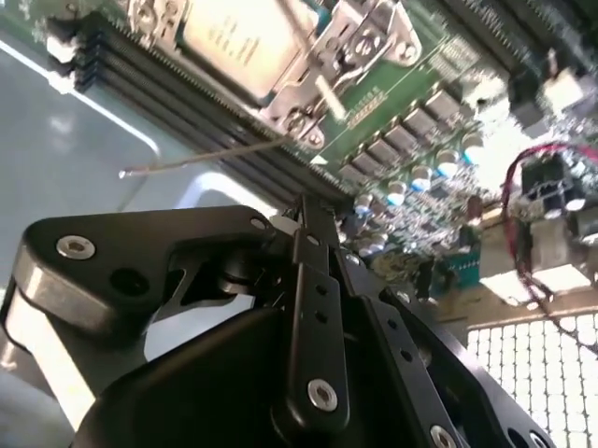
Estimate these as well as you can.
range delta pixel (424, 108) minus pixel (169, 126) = -0.055 m.
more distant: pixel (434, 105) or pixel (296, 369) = Pixel (434, 105).
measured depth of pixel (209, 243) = 0.093 m.
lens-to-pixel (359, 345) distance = 0.087 m.
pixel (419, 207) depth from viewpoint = 0.180 m.
